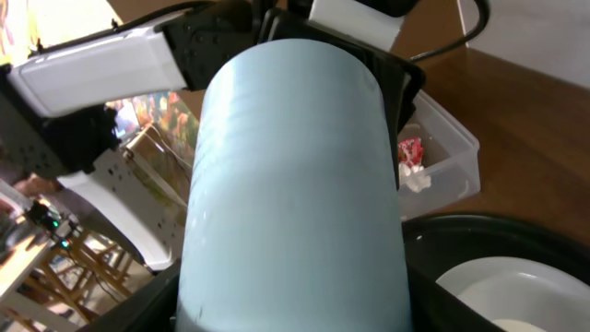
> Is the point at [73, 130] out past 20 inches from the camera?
No
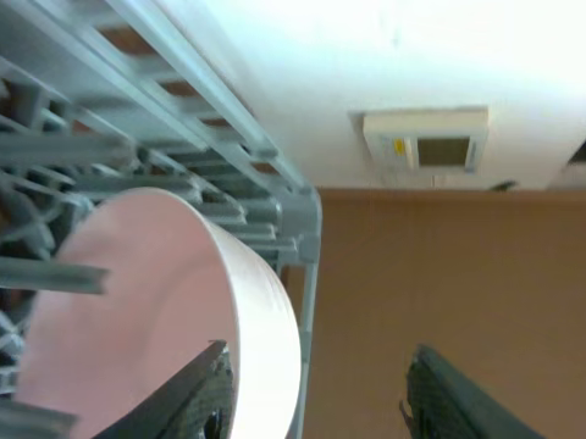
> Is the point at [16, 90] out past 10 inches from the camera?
No
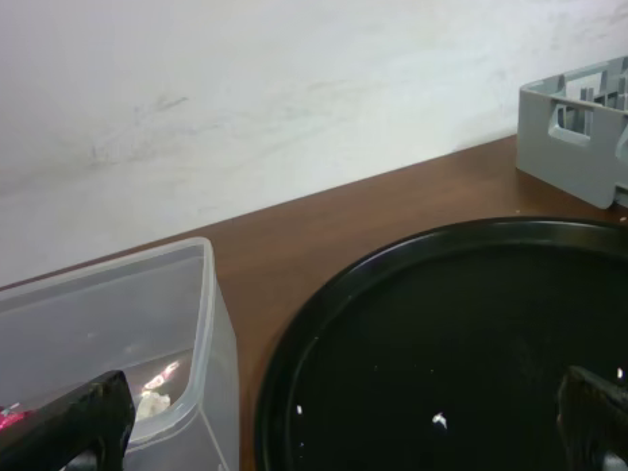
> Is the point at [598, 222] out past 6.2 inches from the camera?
Yes
